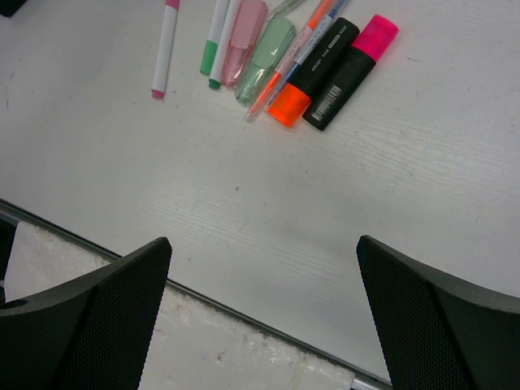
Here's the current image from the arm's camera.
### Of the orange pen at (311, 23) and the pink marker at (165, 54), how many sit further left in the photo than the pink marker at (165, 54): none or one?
none

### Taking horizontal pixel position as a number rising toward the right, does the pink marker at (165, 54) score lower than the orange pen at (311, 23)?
yes

